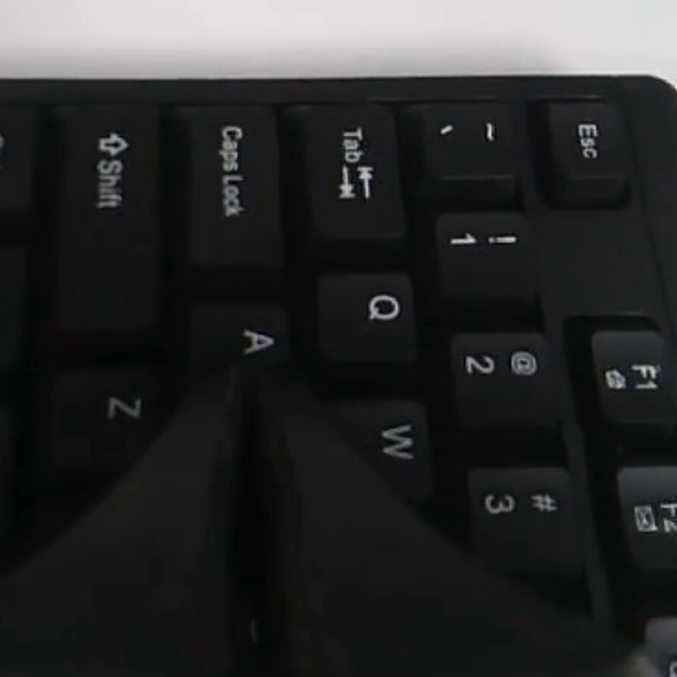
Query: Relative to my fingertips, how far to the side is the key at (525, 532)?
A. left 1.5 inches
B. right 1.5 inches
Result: B.
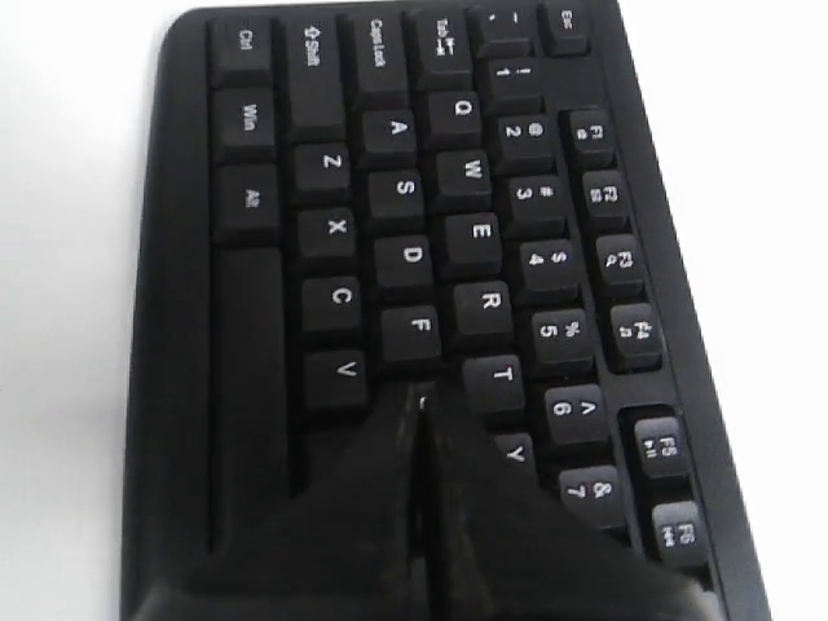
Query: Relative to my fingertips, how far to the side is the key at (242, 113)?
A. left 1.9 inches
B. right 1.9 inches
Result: A.
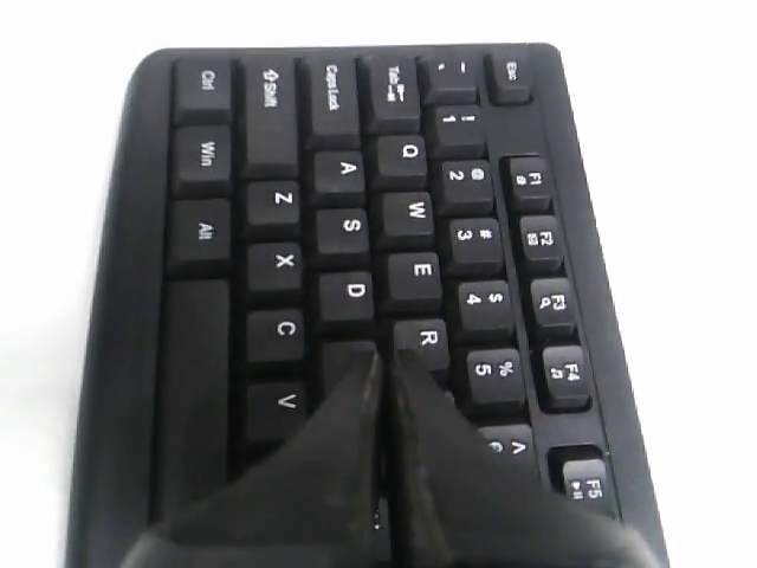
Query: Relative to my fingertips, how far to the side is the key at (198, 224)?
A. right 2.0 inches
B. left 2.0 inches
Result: B.
